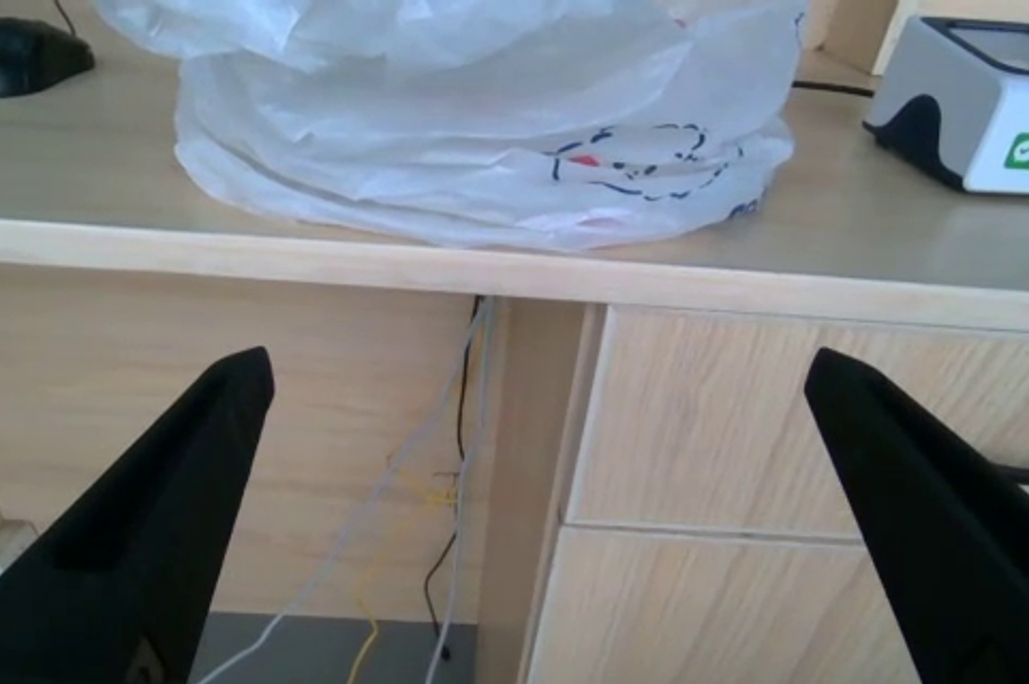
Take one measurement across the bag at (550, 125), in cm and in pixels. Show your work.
Actual size ~ 25.8 cm
Edges: (176, 125), (781, 125)
Size in pixels = 781 - 176 = 605 px
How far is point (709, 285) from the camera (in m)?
0.276
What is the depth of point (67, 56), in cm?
41.0
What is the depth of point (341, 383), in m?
0.870
